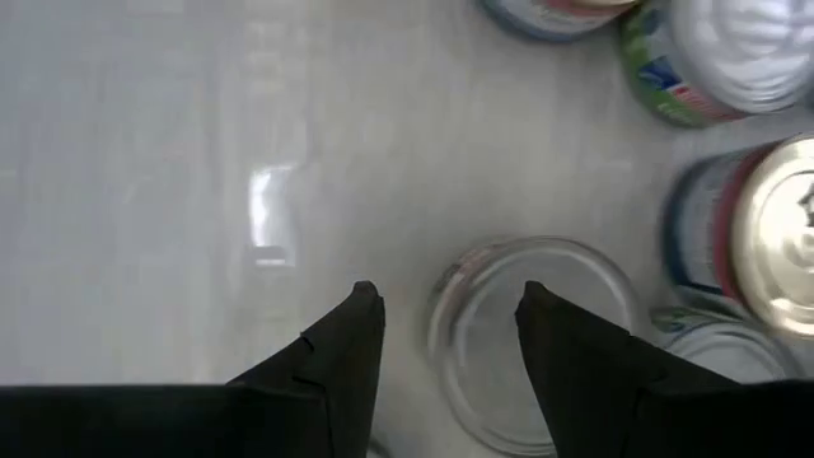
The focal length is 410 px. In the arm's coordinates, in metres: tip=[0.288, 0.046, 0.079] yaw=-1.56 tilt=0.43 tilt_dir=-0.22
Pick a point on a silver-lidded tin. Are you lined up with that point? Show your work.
Silver-lidded tin: pixel (739, 222)
Going straight down, the gripper lands at: (417, 288)
Gap right in the image ≈ 0.120 m
Gap up in the image ≈ 0.027 m
Image right, in the arm's axes = (cos(yaw), sin(yaw)) = (cos(-1.56), sin(-1.56)) = (0.011, -1.000)
Image up, in the arm's axes = (-sin(yaw), cos(yaw)) = (1.000, 0.011)
Move = gap right × image right + gap up × image up = 0.120 × (0.011, -1.000) + 0.027 × (1.000, 0.011) = (0.028, -0.120) m
Target = tip + move = (0.288, 0.046) + (0.028, -0.120) = (0.316, -0.074) m
Distance to move = √(0.028² + (-0.120)²) = 0.123 m
Lined up (within 0.02 m)? 0.123 ≥ 0.02, so no
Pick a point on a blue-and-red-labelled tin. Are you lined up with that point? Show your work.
Blue-and-red-labelled tin: pixel (552, 19)
Going straight down, the gripper lands at: (417, 288)
Gap right in the image ≈ 0.053 m
Gap up in the image ≈ 0.110 m
Image right, in the arm's axes = (cos(yaw), sin(yaw)) = (cos(-1.56), sin(-1.56)) = (0.011, -1.000)
Image up, in the arm's axes = (-sin(yaw), cos(yaw)) = (1.000, 0.011)
Move = gap right × image right + gap up × image up = 0.053 × (0.011, -1.000) + 0.110 × (1.000, 0.011) = (0.111, -0.052) m
Target = tip + move = (0.288, 0.046) + (0.111, -0.052) = (0.399, -0.006) m
Distance to move = √(0.111² + (-0.052)²) = 0.123 m
Lined up (within 0.02 m)? 0.123 ≥ 0.02, so no
